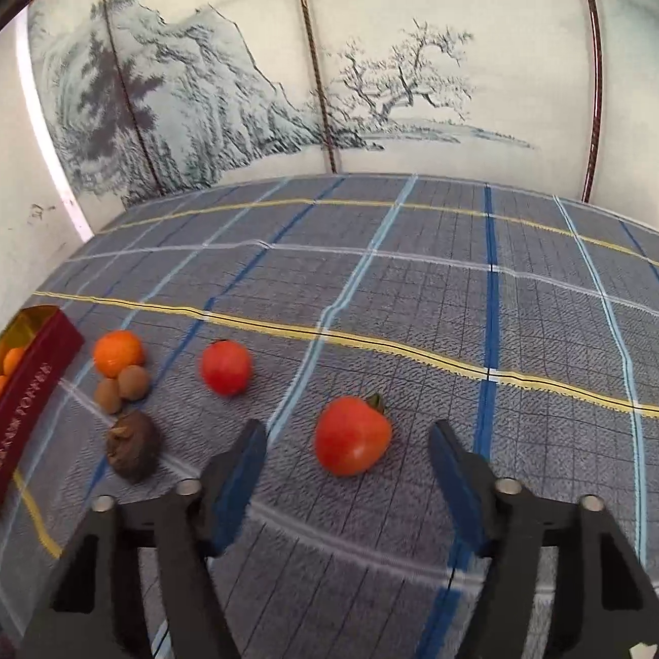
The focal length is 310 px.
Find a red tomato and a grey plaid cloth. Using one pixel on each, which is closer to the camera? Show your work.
Red tomato: at (352, 436), depth ≈ 12.5 cm
Grey plaid cloth: at (501, 315), depth ≈ 19.2 cm
Depths: 12.5 < 19.2
Closer to the camera: red tomato
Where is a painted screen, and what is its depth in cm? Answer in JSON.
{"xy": [349, 102], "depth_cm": 44.2}
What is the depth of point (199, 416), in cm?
16.8
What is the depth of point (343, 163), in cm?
54.2
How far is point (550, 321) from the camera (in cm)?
18.2
